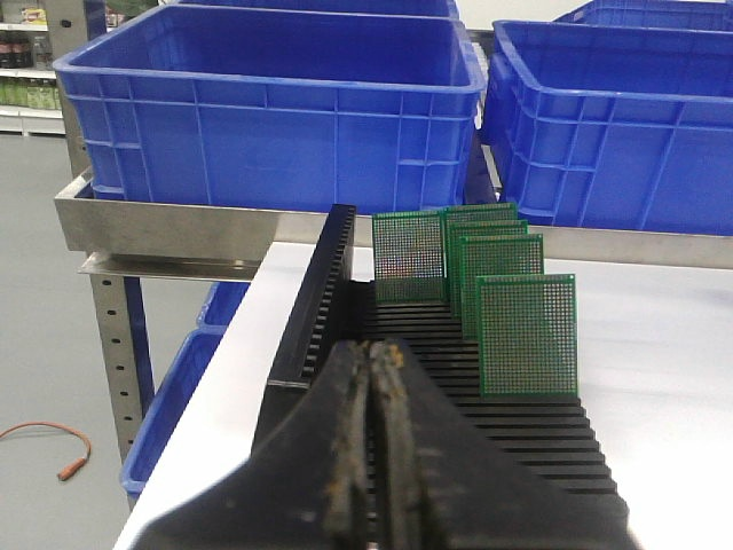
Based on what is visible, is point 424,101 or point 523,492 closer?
point 523,492

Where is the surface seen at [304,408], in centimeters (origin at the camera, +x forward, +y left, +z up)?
(9.0, 1.0, -2.5)

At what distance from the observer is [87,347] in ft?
5.64

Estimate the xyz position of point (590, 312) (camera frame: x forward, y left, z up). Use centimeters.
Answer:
(51.5, -20.3, -5.7)

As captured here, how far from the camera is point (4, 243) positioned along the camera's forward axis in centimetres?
233.2

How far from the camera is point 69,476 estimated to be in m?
1.28

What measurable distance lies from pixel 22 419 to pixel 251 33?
1200 millimetres

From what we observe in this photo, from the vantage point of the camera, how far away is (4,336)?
1751mm

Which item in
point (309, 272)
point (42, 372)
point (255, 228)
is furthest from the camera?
point (42, 372)

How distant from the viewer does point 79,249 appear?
647mm

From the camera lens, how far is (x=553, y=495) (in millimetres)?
63

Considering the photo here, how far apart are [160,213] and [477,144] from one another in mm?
432

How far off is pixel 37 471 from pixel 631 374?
134.7cm

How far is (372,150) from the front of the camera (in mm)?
575

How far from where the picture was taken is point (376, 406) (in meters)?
0.11

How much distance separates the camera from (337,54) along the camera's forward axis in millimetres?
820

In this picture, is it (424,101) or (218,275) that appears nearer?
(424,101)

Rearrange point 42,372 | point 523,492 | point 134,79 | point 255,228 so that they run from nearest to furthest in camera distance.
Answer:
point 523,492 < point 134,79 < point 255,228 < point 42,372

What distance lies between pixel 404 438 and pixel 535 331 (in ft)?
0.94

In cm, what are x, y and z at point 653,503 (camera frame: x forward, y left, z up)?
(32.1, -16.2, -14.4)

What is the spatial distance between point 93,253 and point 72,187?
0.260 feet

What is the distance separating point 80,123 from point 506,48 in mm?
477

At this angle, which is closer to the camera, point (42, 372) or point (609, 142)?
point (609, 142)
